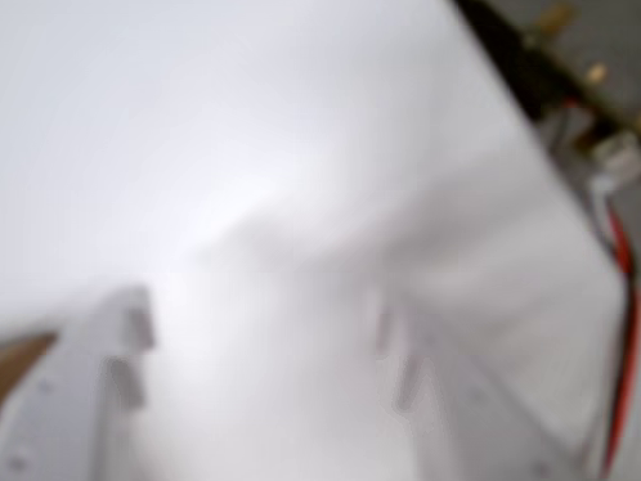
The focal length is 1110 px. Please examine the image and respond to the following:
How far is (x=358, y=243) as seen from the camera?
0.775ft

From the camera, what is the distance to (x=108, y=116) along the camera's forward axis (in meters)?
0.252

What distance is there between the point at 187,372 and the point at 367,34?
0.098 metres

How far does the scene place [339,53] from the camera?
0.223 metres

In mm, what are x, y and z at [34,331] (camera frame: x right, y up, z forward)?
(-77, -25, 299)

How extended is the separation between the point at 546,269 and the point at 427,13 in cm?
5.4

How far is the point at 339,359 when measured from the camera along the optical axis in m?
0.250

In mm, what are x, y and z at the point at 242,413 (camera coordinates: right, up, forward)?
(-19, -42, 266)

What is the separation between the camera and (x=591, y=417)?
21.8 cm

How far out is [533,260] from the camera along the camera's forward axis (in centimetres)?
21.5

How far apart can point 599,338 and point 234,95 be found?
0.090 metres

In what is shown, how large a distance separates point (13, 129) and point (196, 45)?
56 mm

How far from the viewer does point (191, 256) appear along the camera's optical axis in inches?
10.21

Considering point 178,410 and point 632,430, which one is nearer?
point 632,430

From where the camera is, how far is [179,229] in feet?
0.846

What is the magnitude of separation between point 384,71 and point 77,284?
10.5 cm

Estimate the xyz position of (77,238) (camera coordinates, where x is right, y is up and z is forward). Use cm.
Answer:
(-6.0, 0.0, 27.4)

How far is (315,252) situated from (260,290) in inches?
0.74

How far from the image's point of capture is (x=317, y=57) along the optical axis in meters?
0.225
